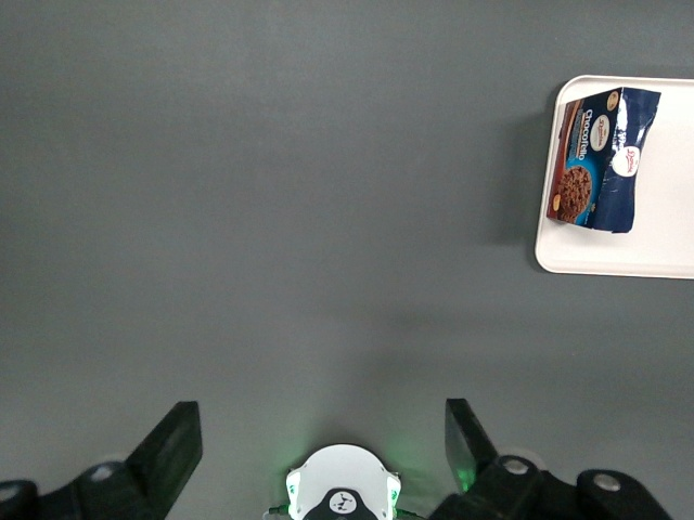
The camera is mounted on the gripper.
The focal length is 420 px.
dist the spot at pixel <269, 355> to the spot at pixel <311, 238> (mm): 195
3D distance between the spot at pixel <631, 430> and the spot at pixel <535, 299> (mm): 281
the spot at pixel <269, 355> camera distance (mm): 632
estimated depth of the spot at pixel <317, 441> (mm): 676
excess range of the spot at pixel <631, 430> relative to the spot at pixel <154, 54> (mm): 153
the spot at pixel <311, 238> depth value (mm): 573
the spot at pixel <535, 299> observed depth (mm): 590
